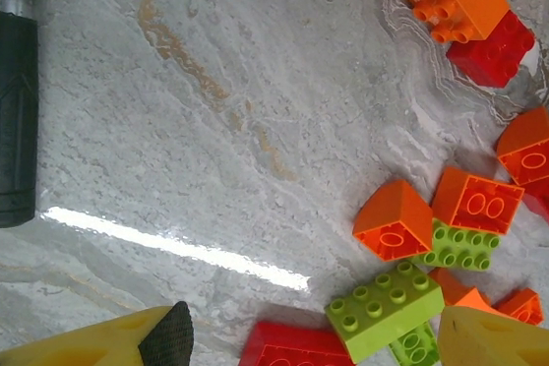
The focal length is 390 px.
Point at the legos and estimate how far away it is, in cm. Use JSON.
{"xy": [396, 307], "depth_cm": 21.7}
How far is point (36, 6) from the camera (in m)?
0.143
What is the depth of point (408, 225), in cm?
19.9
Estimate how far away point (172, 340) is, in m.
0.083
